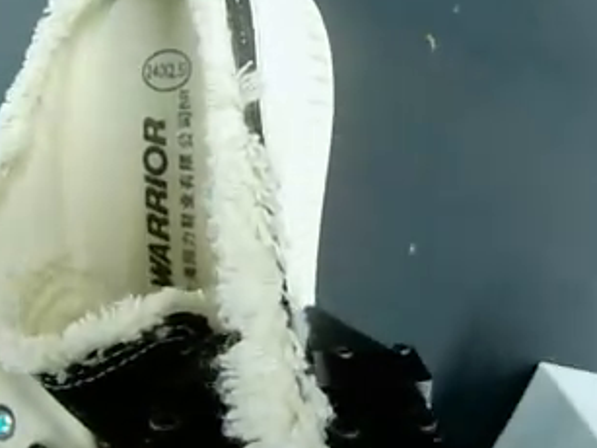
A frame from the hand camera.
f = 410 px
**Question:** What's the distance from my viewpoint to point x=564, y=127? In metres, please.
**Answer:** 0.271

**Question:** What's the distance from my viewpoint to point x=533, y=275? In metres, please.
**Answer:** 0.288

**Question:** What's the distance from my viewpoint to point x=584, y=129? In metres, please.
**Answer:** 0.267

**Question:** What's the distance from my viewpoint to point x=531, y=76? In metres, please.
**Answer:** 0.273

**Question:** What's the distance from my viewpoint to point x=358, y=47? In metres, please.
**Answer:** 0.303

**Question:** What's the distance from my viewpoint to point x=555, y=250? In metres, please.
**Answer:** 0.282

